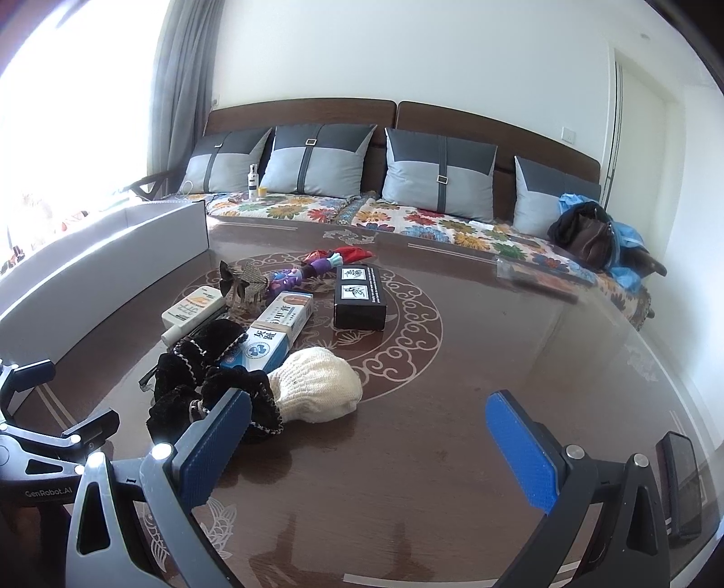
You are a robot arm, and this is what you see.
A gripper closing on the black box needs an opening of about 5.6 cm.
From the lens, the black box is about 29.9 cm away.
